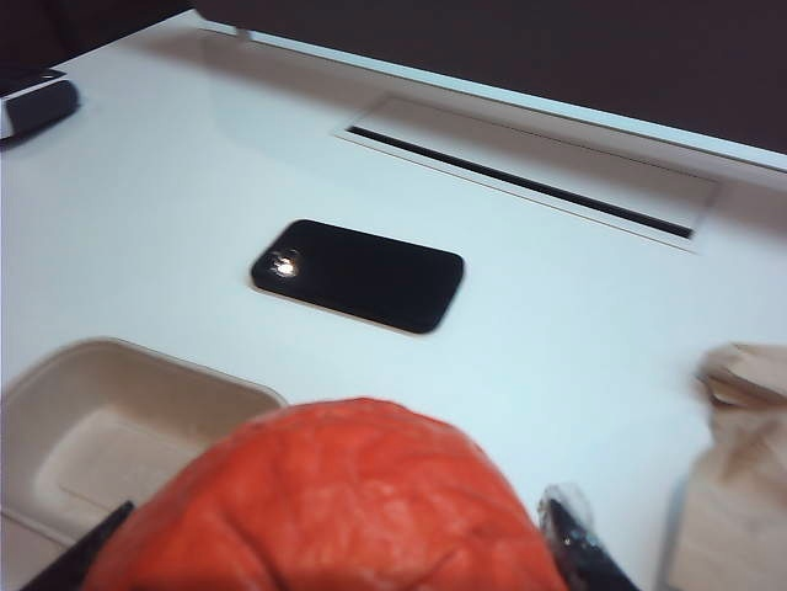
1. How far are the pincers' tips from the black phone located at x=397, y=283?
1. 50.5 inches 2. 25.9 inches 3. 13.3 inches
3
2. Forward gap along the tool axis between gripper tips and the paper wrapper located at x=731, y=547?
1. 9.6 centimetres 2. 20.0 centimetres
1
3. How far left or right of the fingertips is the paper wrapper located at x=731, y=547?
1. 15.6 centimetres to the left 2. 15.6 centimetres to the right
2
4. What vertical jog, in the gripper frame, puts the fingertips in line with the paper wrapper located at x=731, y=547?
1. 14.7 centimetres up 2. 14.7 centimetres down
2
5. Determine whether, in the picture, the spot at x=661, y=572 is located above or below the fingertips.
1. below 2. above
1
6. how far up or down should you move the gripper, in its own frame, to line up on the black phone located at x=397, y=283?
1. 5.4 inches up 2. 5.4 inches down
2
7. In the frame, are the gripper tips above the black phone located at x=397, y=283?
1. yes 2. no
2
